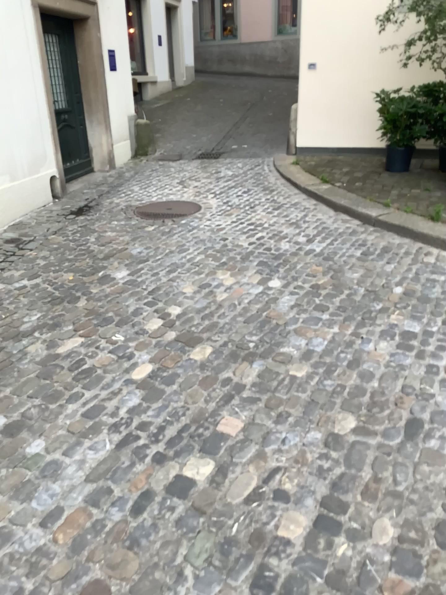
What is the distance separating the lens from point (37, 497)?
5.80ft

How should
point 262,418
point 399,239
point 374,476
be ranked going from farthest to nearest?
point 399,239 > point 262,418 > point 374,476

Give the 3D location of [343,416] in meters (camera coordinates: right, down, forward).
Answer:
(0.53, 0.54, 2.11)

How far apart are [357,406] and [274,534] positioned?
2.50ft

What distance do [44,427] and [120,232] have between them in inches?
105

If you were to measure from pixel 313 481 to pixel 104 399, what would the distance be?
3.37ft

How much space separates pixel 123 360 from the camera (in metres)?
2.56

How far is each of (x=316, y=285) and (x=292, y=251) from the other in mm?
662

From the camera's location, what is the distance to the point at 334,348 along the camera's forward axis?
2.61 meters

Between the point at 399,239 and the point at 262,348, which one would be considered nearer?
the point at 262,348

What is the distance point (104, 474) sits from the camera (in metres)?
1.86

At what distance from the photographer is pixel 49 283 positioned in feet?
11.6

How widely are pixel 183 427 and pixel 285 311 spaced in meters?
1.18

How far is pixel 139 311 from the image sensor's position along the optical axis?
3.06m

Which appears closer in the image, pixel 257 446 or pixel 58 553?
pixel 58 553

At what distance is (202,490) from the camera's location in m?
1.77

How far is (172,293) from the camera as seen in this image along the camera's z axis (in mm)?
3287

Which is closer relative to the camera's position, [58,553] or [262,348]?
[58,553]

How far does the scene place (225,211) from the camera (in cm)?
488

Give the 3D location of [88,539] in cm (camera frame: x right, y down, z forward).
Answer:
(-44, 82, 161)

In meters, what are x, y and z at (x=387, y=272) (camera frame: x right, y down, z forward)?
(1.20, -0.14, 3.52)

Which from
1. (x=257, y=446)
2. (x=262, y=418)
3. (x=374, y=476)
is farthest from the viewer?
(x=262, y=418)

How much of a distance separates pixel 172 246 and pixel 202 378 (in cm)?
192
